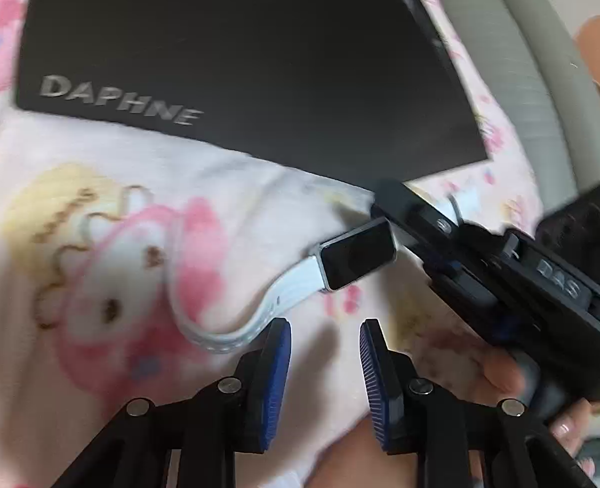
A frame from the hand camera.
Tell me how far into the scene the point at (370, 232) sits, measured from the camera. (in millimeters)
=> 146 millimeters
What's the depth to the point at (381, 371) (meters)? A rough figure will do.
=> 0.08 meters
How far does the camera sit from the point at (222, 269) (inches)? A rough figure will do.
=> 5 inches
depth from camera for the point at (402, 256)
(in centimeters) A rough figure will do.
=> 18 centimeters
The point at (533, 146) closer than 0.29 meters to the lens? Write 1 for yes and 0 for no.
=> 0
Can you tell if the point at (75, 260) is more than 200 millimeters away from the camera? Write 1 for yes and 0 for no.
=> 0
